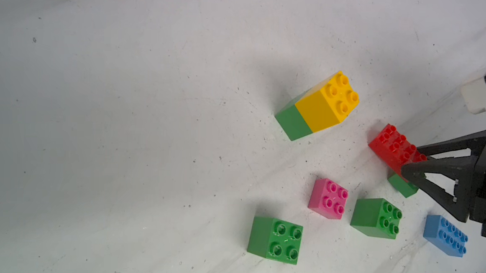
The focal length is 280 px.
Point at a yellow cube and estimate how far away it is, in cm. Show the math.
Pixel: (325, 105)
Opposite edges: (317, 85), (340, 122)
Size in pixels = √((340 − 317)² + (122 − 85)²) = 44 px
Actual size ≈ 3.4 cm
Distance from the camera = focal length × actual size ÷ size in pixels = 280 × 3.4 ÷ 44 = 21.6 cm
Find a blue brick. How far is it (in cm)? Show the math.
Pixel: (442, 232)
Opposite edges: (425, 221), (466, 250)
Size in pixels = √((466 − 425)² + (250 − 221)²) = 50 px
Actual size ≈ 6.7 cm
Distance from the camera = focal length × actual size ÷ size in pixels = 280 × 6.7 ÷ 50 = 37.5 cm
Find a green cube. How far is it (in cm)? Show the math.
Pixel: (274, 239)
Opposite edges: (250, 234), (300, 245)
Size in pixels = √((300 − 250)² + (245 − 234)²) = 51 px
Actual size ≈ 4.5 cm
Distance from the camera = focal length × actual size ÷ size in pixels = 280 × 4.5 ÷ 51 = 24.7 cm
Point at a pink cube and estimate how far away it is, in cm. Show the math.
Pixel: (328, 199)
Opposite edges: (323, 215), (334, 182)
Size in pixels = √((334 − 323)² + (215 − 182)²) = 35 px
Actual size ≈ 3.4 cm
Distance from the camera = focal length × actual size ÷ size in pixels = 280 × 3.4 ÷ 35 = 27.2 cm
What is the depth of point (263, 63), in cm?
29.5
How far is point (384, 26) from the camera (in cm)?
39.9
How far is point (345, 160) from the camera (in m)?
0.333
